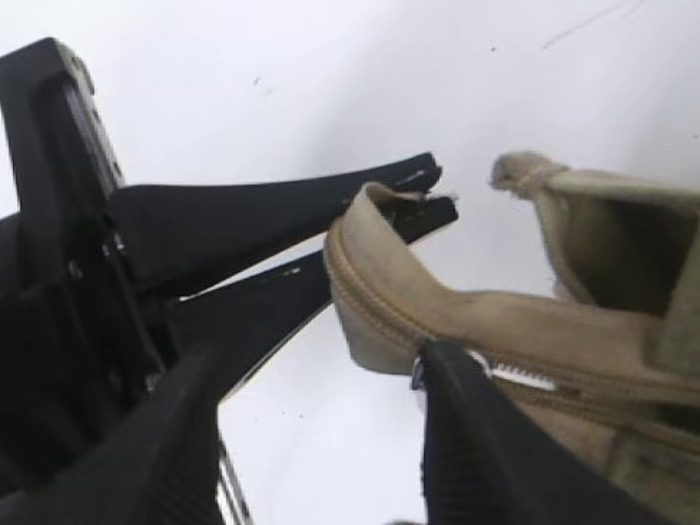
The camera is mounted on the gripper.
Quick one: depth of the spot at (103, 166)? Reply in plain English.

The distance from the camera to the spot at (103, 166) is 6.8 in.

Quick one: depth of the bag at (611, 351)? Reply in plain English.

The distance from the camera to the bag at (611, 351) is 5.0 in.

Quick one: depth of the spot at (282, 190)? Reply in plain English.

The distance from the camera to the spot at (282, 190) is 6.1 in.

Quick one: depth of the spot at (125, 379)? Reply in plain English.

The distance from the camera to the spot at (125, 379) is 5.9 in.

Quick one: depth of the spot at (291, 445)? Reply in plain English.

The distance from the camera to the spot at (291, 445) is 14.4 in.

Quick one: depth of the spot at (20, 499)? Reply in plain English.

The distance from the camera to the spot at (20, 499) is 5.7 in.

